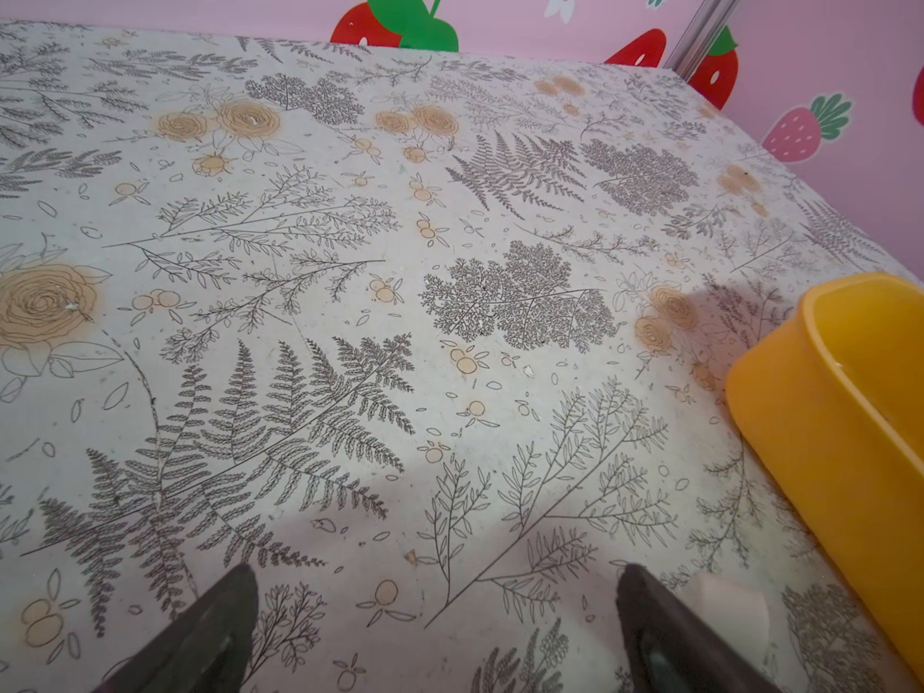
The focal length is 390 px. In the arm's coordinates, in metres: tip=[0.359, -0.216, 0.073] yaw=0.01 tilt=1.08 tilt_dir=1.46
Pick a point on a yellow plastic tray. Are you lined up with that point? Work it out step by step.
Yellow plastic tray: pixel (866, 446)
Going straight down, the gripper lands at: (399, 610)
Error right in the image ≈ 0.204 m
Error up in the image ≈ 0.057 m
Image right, in the arm's axes = (cos(yaw), sin(yaw)) = (cos(0.01), sin(0.01)) = (1.000, 0.010)
Image up, in the arm's axes = (-sin(yaw), cos(yaw)) = (-0.010, 1.000)
Move = error right · image right + error up · image up = 0.204 · (1.000, 0.010) + 0.057 · (-0.010, 1.000) = (0.203, 0.059) m
New position = tip + move = (0.359, -0.216) + (0.203, 0.059) = (0.562, -0.157) m
Length of the move = √(0.203² + 0.059²) = 0.211 m
Lined up (within 0.02 m)? 0.211 ≥ 0.02, so no
